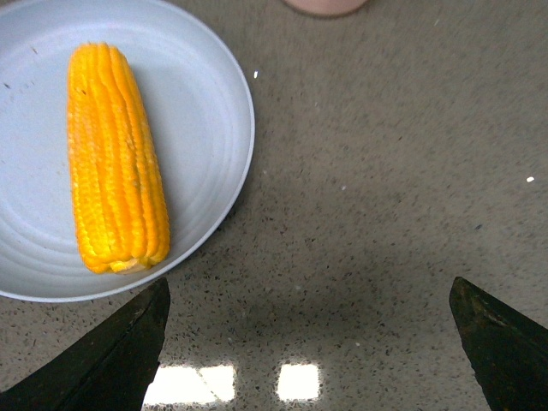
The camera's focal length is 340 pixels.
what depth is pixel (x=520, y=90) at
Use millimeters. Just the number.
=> 293
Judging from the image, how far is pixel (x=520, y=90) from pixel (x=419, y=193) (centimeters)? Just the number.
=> 14.2
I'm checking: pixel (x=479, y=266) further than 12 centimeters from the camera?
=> yes
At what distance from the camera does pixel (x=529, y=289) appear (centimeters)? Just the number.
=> 24.5
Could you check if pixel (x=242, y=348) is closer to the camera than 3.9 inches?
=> no
